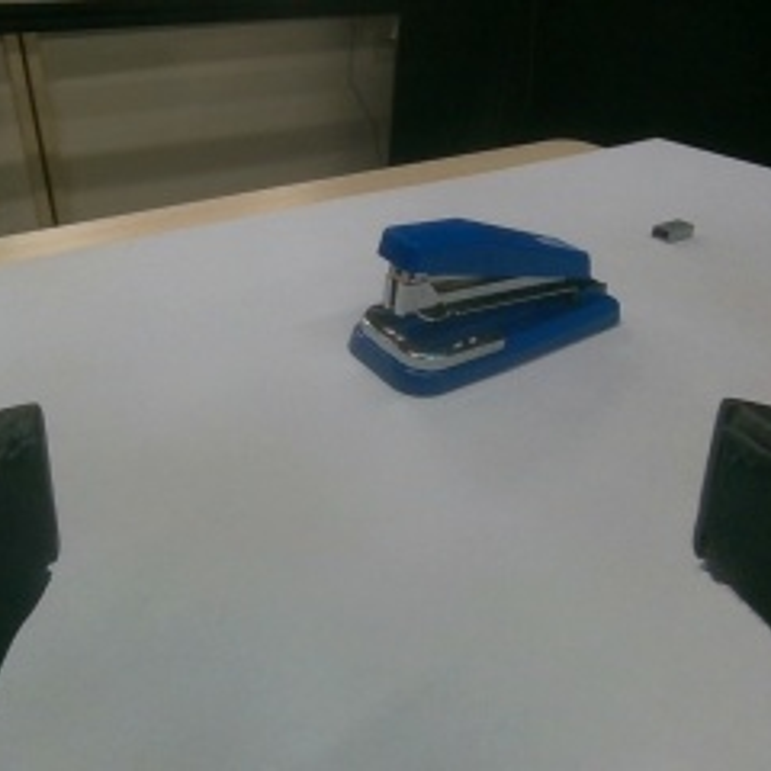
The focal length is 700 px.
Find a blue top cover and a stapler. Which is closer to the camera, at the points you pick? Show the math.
Blue top cover: pixel (444, 248), depth ≈ 28.0 cm
Stapler: pixel (496, 297), depth ≈ 31.4 cm
Comparison: 28.0 < 31.4
Closer to the camera: blue top cover
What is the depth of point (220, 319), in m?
0.347
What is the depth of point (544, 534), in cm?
23.0
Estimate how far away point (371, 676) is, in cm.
18.7
